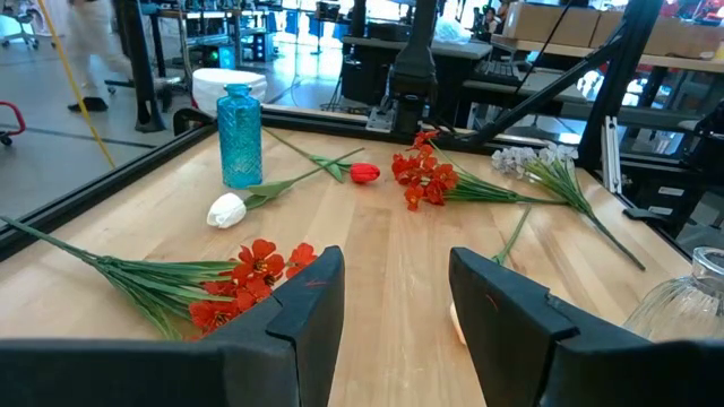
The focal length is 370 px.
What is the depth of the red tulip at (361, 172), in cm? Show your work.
Real size ~ 4.5 cm
Edge pixels: (350, 172), (379, 172)
Apparent size = 379 - 350 = 29 px
Distance from the camera = focal length * real size / apparent size = 370 * 4.5 / 29 = 57.4 cm
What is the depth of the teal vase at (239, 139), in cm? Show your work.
Real size ~ 13.8 cm
Edge pixels: (238, 85), (240, 188)
Apparent size = sqrt((240 - 238)**2 + (188 - 85)**2) = 103 px
Distance from the camera = focal length * real size / apparent size = 370 * 13.8 / 103 = 49.6 cm
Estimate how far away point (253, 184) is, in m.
0.523
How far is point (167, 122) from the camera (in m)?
3.456
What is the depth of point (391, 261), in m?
0.396
